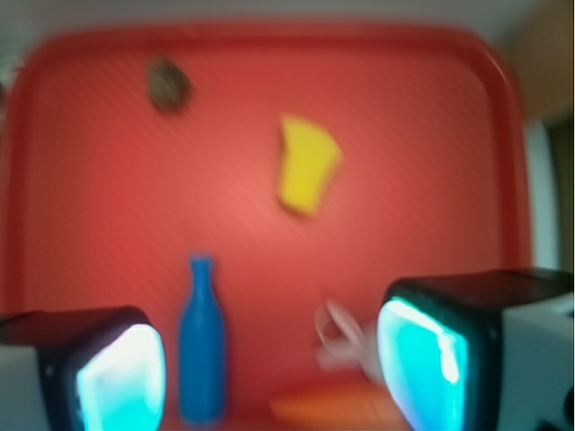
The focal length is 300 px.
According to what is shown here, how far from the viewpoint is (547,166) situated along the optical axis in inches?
8.85

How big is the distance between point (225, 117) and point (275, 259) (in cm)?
11.7

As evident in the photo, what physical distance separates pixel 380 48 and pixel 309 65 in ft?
0.192

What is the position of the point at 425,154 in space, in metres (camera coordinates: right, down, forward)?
(0.117, -0.050, 0.224)

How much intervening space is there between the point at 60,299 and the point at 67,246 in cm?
4.2

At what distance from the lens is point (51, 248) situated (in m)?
0.225

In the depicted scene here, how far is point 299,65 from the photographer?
0.232 metres

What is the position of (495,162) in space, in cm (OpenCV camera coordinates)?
(17.5, -4.5, 22.2)

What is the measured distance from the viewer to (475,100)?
8.89 inches

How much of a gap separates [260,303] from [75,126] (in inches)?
8.11

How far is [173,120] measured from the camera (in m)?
0.231

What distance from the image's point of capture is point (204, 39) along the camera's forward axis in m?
0.227

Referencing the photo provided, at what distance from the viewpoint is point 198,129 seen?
230mm

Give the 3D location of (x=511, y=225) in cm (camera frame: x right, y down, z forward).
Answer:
(18.1, 0.5, 21.3)

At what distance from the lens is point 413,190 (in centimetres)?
22.2

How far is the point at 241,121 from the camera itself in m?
0.230

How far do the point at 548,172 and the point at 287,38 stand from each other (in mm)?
241

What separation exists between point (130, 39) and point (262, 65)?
0.357ft
